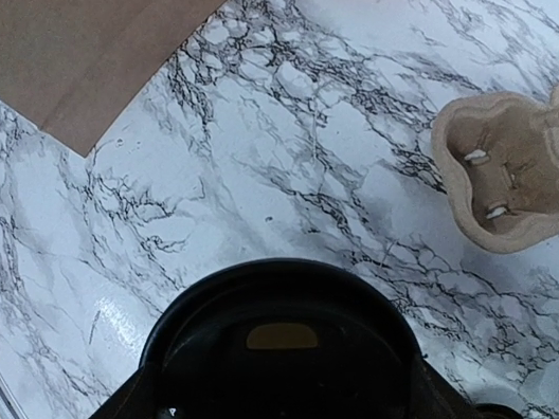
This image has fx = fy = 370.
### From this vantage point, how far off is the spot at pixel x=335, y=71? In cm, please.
28.1

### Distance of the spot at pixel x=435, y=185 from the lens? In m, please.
0.250

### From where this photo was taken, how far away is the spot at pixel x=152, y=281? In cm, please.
25.2

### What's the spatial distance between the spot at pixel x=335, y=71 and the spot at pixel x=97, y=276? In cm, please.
25.0

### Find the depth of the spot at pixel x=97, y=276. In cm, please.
25.7

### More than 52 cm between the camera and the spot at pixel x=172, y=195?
no

